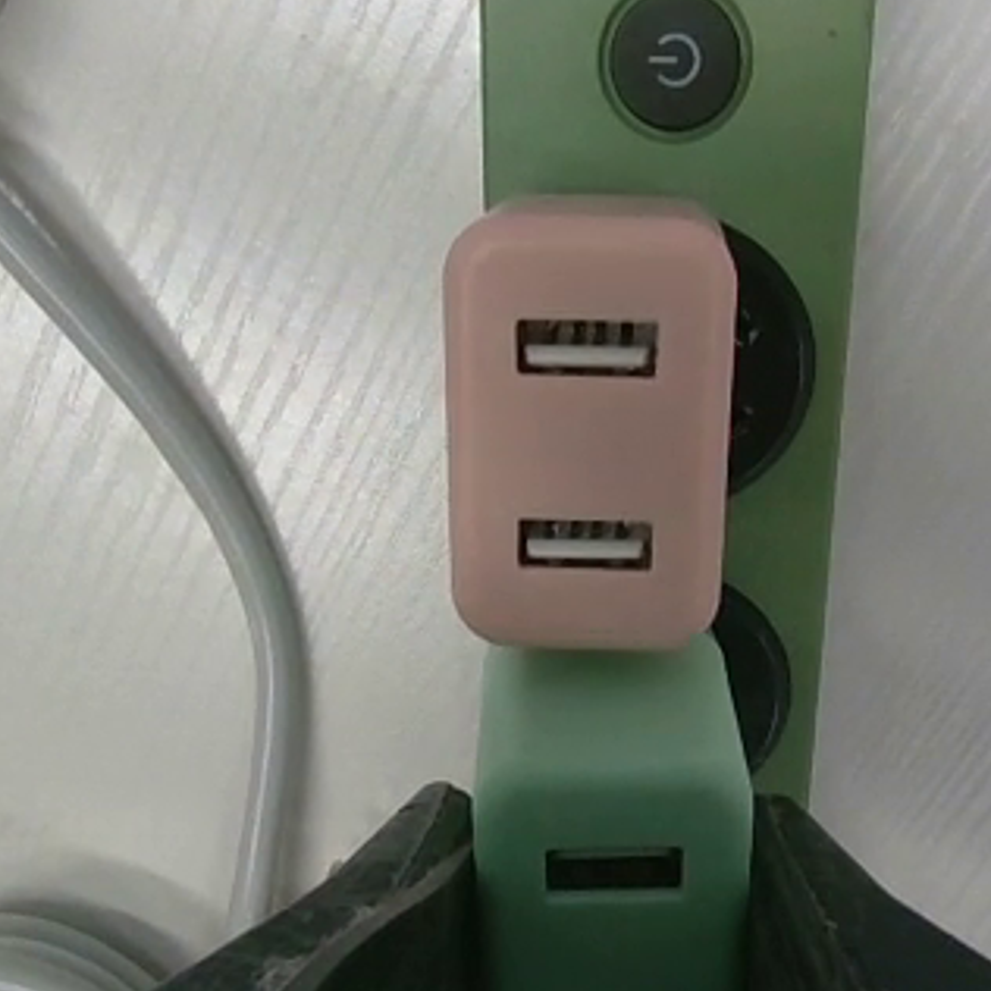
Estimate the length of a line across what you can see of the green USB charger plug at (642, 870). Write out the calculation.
Actual size ≈ 2.5 cm
Edge pixels: (478, 870), (747, 870)
Apparent size = 747 − 478 = 269 px
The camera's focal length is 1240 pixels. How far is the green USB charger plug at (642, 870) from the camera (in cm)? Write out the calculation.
Distance from the camera = focal length × actual size ÷ apparent size = 1240 × 2.5 ÷ 269 = 11.5 cm
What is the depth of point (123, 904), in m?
0.22
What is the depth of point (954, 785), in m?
0.21
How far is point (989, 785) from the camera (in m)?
0.21
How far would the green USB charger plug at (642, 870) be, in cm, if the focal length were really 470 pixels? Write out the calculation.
Distance from the camera = focal length × actual size ÷ apparent size = 470 × 2.5 ÷ 269 = 4.4 cm
